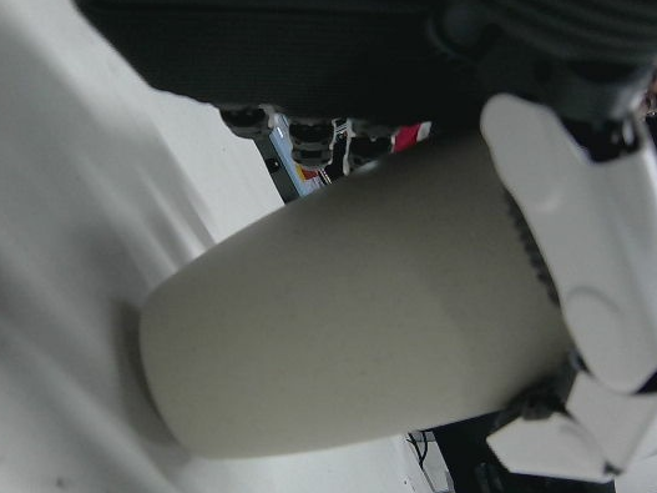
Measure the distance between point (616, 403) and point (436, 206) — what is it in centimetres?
4.5

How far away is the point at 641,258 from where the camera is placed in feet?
0.248

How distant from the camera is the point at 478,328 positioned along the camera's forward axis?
11.0 centimetres

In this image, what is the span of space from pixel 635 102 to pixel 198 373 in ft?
0.338

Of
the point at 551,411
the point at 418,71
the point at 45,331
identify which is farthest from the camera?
the point at 45,331

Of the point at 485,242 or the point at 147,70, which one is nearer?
the point at 147,70

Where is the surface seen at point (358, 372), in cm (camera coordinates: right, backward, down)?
(0.6, -11.8, 2.6)

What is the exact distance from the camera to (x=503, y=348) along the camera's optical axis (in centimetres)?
11.1

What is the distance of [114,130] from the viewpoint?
0.216 meters

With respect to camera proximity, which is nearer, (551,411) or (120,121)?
(551,411)

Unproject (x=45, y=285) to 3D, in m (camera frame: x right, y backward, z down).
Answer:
(-0.067, -0.135, 0.009)

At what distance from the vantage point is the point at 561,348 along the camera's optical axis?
11.0cm

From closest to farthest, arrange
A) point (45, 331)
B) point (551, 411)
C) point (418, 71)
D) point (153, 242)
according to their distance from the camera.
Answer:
point (418, 71)
point (551, 411)
point (45, 331)
point (153, 242)

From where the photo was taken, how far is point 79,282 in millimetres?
150

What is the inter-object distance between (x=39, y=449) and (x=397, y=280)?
0.256 feet

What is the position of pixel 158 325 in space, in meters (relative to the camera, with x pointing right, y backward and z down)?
(-0.042, -0.142, 0.020)

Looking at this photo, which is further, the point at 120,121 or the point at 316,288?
the point at 120,121

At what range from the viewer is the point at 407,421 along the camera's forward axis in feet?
0.408

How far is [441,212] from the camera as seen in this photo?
11.1cm

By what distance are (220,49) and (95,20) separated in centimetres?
1.7

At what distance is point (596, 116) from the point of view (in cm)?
7.1

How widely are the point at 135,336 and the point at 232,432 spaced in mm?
51
